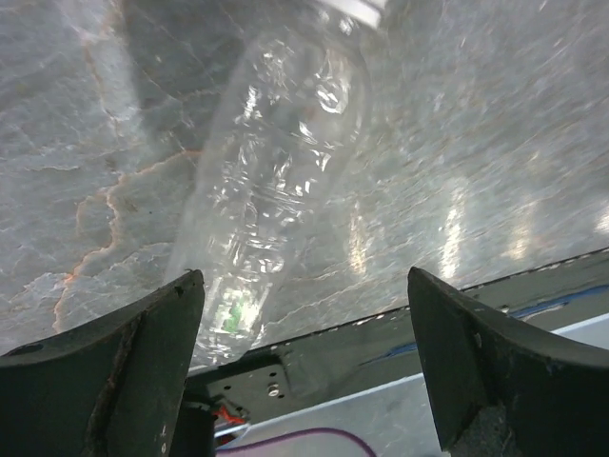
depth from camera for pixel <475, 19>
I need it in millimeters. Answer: 186mm
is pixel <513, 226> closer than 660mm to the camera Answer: Yes
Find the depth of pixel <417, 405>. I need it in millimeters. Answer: 449mm
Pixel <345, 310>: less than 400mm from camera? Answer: Yes
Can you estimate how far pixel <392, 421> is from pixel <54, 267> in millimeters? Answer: 413mm
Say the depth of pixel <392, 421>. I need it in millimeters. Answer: 461mm
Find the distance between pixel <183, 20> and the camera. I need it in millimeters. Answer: 157mm
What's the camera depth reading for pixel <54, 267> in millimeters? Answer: 215mm
